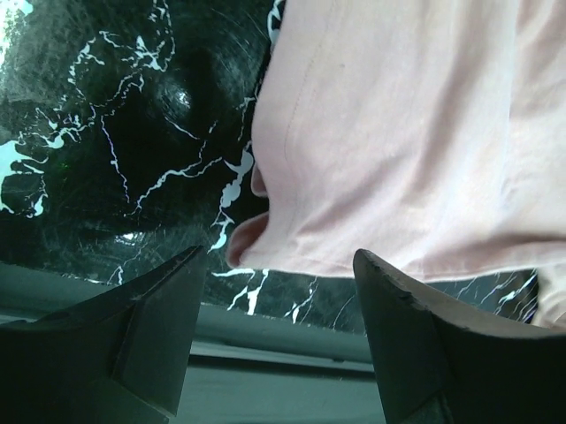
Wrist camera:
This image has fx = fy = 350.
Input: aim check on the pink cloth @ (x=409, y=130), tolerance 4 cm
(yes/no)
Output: no
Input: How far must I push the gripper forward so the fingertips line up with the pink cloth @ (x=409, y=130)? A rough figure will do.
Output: Approx. 8 cm.
